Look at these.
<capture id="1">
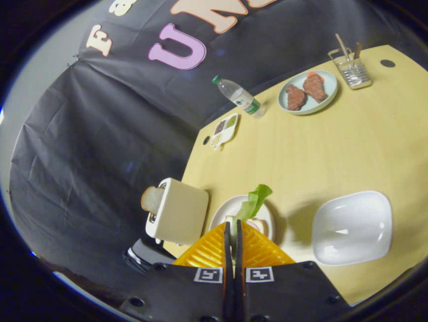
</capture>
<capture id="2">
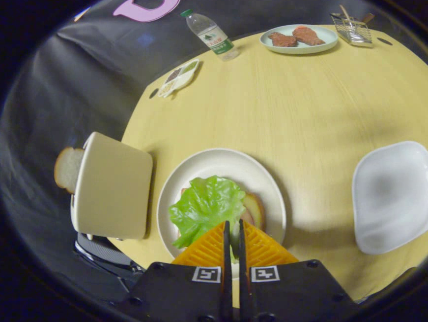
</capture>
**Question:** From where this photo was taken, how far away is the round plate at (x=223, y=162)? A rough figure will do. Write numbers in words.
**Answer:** nine inches

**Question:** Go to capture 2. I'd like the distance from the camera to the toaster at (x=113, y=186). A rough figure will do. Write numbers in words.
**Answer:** ten inches

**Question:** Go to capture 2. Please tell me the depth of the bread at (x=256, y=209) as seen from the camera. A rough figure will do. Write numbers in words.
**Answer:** seven inches

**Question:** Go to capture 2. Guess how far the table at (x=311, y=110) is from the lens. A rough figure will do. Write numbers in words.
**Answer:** eight inches

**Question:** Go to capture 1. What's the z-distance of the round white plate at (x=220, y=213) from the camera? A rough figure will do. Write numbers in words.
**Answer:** seventeen inches

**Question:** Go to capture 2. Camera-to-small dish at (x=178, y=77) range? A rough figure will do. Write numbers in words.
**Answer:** nineteen inches

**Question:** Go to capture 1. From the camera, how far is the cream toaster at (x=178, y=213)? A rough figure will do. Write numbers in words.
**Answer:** eighteen inches

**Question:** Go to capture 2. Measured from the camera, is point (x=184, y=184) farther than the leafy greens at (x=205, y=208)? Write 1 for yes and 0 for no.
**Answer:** 1

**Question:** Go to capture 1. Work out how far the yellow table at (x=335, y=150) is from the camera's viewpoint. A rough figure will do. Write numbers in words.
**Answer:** eleven inches

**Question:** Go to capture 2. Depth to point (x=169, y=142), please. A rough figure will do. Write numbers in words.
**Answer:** fifteen inches

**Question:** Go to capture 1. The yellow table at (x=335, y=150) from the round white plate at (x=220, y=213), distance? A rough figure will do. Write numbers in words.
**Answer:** fourteen inches

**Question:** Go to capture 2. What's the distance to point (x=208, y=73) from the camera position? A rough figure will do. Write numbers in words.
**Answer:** sixteen inches

